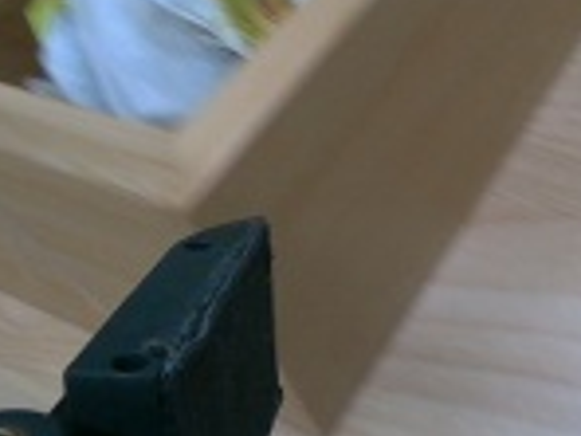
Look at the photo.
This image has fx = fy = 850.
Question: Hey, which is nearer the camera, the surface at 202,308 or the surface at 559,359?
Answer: The surface at 202,308

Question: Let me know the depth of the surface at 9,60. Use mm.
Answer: ~187 mm

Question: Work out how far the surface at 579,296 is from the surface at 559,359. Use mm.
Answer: ~17 mm

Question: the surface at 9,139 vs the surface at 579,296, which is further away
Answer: The surface at 579,296

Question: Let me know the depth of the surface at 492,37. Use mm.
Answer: ~189 mm

